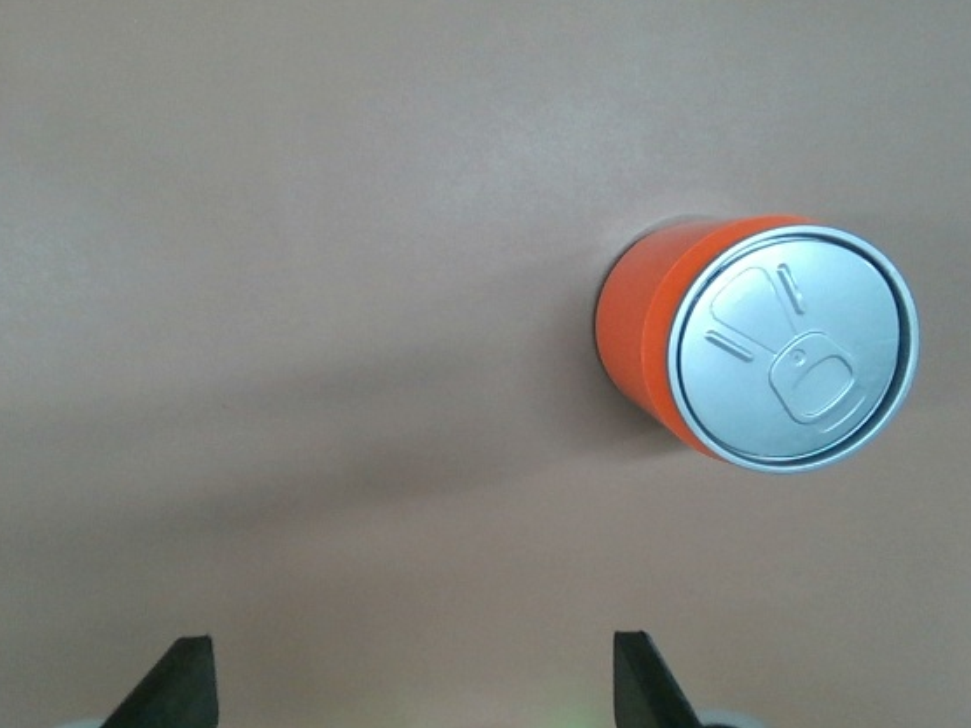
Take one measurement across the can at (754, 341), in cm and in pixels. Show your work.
Real size ≈ 16.0 cm
Edge pixels: (717, 455), (796, 217)
Apparent size = √((796 − 717)² + (455 − 217)²) = 251 px
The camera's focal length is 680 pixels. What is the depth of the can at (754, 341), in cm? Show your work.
Distance from the camera = focal length × real size / apparent size = 680 × 16.0 / 251 = 43.3 cm
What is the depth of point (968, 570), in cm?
68.5
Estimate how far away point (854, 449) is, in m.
0.447
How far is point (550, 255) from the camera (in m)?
0.619
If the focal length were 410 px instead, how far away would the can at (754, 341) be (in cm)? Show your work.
Distance from the camera = focal length × real size / apparent size = 410 × 16.0 / 251 = 26.1 cm
